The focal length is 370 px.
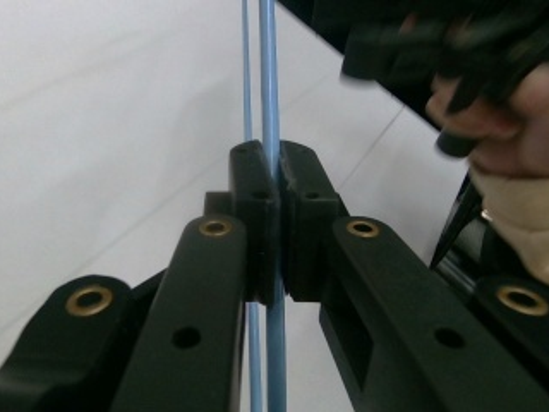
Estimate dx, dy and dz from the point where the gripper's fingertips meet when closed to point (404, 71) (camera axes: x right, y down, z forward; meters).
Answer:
(0.065, -0.059, 0.073)

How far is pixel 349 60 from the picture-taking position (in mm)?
178

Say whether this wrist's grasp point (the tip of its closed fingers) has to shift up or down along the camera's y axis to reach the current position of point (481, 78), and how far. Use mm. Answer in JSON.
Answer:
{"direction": "up", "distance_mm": 54}

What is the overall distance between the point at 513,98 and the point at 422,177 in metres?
0.234

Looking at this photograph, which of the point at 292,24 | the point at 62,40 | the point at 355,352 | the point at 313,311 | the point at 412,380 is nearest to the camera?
the point at 412,380

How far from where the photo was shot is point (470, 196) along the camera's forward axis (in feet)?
1.387

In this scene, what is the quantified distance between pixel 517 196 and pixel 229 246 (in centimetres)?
26.4

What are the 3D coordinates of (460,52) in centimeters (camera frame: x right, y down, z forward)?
(8.3, -6.9, 17.3)

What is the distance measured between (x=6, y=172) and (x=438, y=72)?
0.258 m

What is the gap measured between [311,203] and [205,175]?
0.223m

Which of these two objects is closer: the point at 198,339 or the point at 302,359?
the point at 198,339

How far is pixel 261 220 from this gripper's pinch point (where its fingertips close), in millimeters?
22

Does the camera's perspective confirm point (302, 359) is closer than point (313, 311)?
Yes

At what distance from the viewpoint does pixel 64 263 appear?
215 millimetres

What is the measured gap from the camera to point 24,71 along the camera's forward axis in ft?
0.892

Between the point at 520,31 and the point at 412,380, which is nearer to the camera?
the point at 412,380

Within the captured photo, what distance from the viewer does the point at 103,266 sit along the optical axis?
0.224 meters

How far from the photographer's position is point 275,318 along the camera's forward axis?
96 mm

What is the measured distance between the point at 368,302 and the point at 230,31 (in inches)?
16.50

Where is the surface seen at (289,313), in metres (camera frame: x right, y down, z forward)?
(0.010, 0.076, 0.266)

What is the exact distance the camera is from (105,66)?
0.310 m

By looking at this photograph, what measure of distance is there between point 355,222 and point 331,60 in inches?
17.28

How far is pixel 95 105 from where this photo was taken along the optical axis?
28.4cm

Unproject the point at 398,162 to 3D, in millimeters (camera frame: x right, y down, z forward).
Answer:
(136, -48, 423)

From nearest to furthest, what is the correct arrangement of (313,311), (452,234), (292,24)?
(313,311), (452,234), (292,24)

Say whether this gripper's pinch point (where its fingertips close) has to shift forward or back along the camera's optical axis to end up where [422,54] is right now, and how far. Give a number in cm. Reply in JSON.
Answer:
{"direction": "forward", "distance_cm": 6.8}

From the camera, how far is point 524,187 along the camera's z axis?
0.265m
